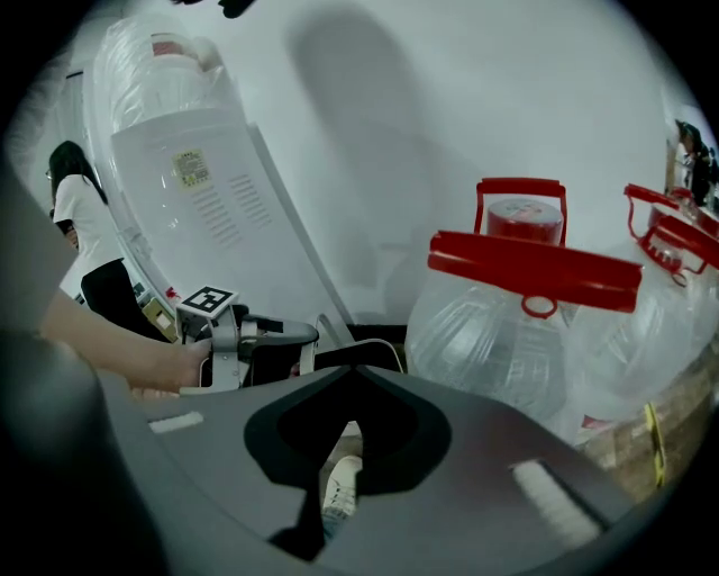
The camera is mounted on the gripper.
Q1. How far away does pixel x=349, y=162 sit from the point where this was shot? (in centimetres)
A1. 28 cm, roughly.

Q2. What's the range from the camera to pixel x=378, y=273? (in centimetres)
A2. The camera is 43 cm from pixel x=378, y=273.

Q3. If you stretched a string from pixel x=238, y=150 straight to pixel x=305, y=146, how long would it be? (in centimetres)
A3. Straight line: 13 cm.

Q4. Which is nearer to us in this shot, pixel x=305, y=146 or pixel x=220, y=201?
A4. Looks like pixel x=220, y=201.

Q5. For the log: distance between pixel x=349, y=162 and pixel x=220, y=201? (in centimetres)
A5. Roughly 24 cm.

Q6. Depth estimate for pixel x=297, y=331, please. (in centimetres)
A6. Close to 23 cm.

Q7. Give me the range from the camera to pixel x=381, y=240. (in centimetres)
A7. Roughly 37 cm from the viewpoint.

